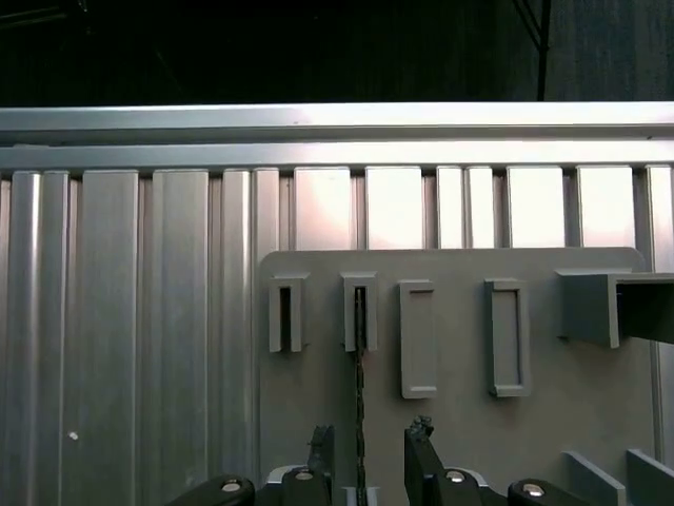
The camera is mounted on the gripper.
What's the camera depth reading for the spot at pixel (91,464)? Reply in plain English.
Somewhere near 9 inches.
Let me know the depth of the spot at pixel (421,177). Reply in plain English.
9 inches or so.
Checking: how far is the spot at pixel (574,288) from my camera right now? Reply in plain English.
The camera is 8 inches from the spot at pixel (574,288).
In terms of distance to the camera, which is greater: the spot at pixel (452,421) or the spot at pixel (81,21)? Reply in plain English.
The spot at pixel (81,21), by depth.
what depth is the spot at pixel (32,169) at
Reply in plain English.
It's about 9 inches away.
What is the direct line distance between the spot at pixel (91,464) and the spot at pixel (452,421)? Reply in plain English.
Approximately 8 inches.
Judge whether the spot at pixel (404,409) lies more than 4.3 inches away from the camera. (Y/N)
Y
